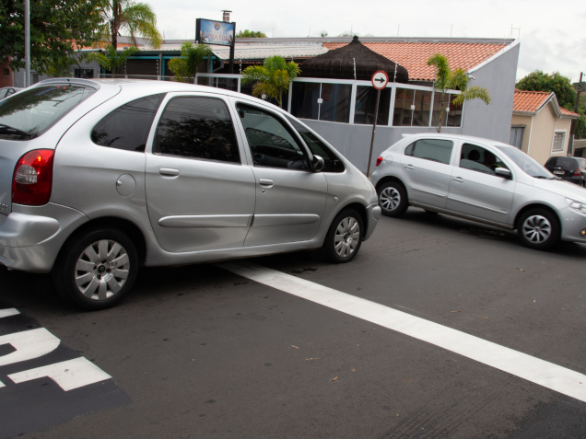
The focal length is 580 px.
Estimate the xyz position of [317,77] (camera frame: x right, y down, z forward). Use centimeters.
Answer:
(87, -506, 2082)

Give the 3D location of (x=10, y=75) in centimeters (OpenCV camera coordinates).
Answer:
(-1591, -810, 3314)

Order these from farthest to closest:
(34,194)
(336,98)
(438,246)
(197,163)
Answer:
1. (336,98)
2. (438,246)
3. (197,163)
4. (34,194)

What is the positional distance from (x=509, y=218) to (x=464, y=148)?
4.58 feet

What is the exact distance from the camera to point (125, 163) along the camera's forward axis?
14.6ft

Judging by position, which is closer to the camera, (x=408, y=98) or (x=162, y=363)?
(x=162, y=363)

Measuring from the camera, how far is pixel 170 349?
4066 mm

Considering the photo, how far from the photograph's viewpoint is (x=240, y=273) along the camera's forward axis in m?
5.92

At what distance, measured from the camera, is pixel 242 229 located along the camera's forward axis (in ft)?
17.7

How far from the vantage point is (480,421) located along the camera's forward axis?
3.46 meters

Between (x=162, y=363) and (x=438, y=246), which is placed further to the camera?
(x=438, y=246)

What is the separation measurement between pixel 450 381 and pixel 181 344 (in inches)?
73.9

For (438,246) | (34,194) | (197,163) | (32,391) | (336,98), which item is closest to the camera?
(32,391)

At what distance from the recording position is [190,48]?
24.6 meters

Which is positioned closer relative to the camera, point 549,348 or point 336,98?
point 549,348

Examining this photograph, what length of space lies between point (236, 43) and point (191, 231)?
28.9 metres

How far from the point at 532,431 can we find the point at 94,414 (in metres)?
2.48

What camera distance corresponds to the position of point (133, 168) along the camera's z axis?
14.7 ft

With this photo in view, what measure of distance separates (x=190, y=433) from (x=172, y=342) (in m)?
1.17

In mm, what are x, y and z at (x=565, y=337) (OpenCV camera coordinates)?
(2333, 1010, 4978)

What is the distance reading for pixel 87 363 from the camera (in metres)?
3.75

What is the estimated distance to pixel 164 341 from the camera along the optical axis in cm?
418

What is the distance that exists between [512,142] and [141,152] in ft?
101
